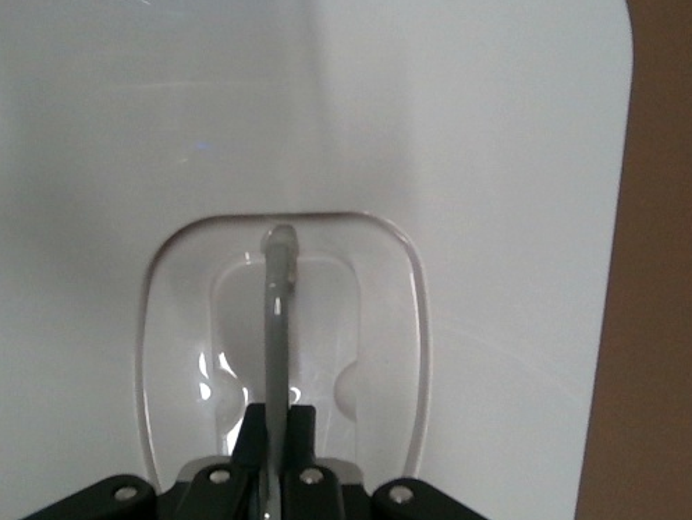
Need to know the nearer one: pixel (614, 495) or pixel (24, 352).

Pixel (24, 352) sits closer.

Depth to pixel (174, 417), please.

Looks like 196 millimetres.

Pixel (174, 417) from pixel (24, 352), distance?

My estimate is 57 millimetres.

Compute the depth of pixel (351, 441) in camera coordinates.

Looks like 208 millimetres.

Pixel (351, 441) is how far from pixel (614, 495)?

About 296 millimetres, straight-line.

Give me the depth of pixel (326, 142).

The depth is 189 millimetres.

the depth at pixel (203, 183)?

Estimated at 186 millimetres.

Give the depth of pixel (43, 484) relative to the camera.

Estimated at 192 millimetres.

